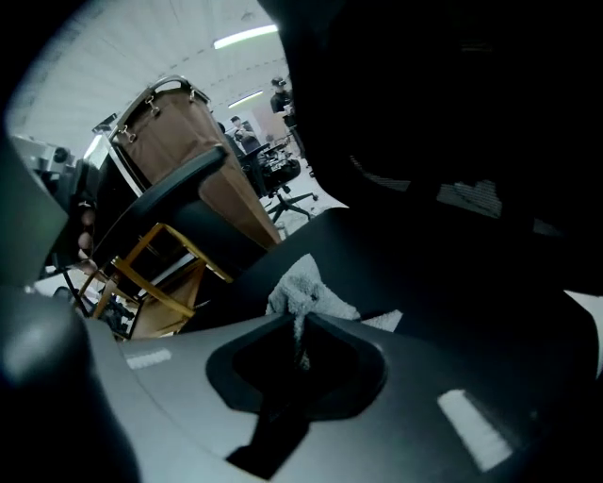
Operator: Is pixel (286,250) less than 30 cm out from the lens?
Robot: Yes.
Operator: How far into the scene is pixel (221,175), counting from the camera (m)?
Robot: 0.435 m.
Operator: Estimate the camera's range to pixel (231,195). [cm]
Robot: 48.5 cm.
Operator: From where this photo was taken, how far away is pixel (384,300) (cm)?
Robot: 13.4 cm.
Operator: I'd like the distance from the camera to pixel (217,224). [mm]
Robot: 199 mm.
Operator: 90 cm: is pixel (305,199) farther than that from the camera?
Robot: Yes.
